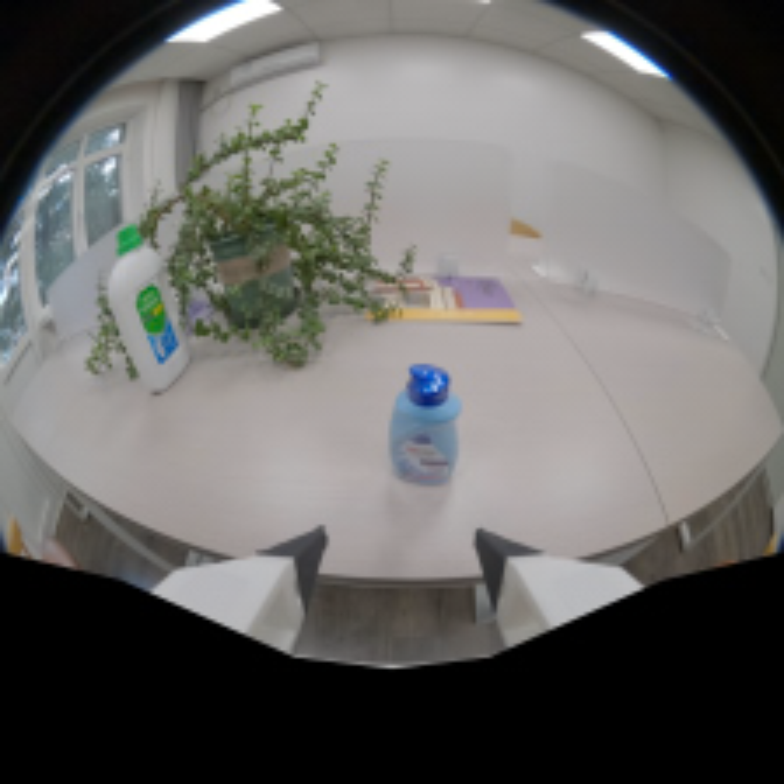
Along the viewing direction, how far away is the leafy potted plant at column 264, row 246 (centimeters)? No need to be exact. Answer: Somewhere near 37 cm.
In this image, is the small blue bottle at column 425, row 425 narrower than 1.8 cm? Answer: No
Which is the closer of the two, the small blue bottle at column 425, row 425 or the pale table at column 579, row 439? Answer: The closer one is the small blue bottle.
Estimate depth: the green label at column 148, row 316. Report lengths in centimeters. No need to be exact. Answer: Estimated at 31 cm.
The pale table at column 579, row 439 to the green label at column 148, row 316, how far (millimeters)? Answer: My estimate is 558 mm.
